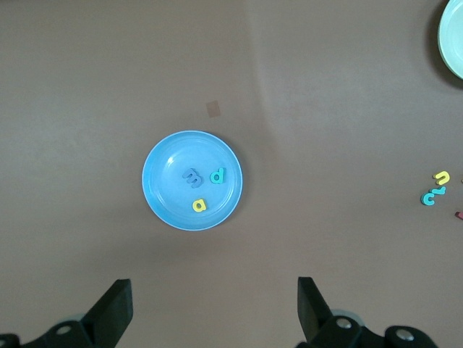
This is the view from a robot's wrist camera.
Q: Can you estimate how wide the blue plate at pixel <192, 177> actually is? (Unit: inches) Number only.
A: 7.8
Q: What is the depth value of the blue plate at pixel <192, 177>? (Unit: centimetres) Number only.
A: 56.6
